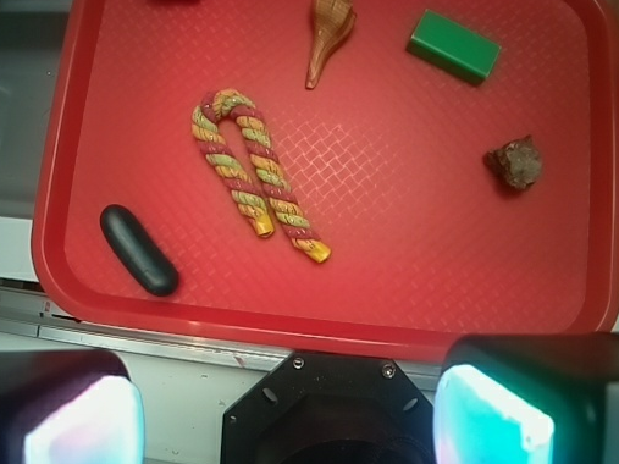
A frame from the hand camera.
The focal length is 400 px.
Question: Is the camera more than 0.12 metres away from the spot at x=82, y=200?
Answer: Yes

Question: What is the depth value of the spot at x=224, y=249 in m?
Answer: The range from the camera to the spot at x=224, y=249 is 0.281 metres.

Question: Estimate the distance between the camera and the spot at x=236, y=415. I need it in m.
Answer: From the look of it, the spot at x=236, y=415 is 0.258 metres from the camera.

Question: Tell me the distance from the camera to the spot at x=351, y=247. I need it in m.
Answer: Seen from the camera, the spot at x=351, y=247 lies at a depth of 0.286 metres.

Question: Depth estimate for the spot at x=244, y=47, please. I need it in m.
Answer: The range from the camera to the spot at x=244, y=47 is 0.292 metres.

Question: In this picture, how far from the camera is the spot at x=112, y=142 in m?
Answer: Measured from the camera, the spot at x=112, y=142 is 0.281 metres away.

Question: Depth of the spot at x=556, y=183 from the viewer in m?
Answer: The depth of the spot at x=556, y=183 is 0.298 metres.

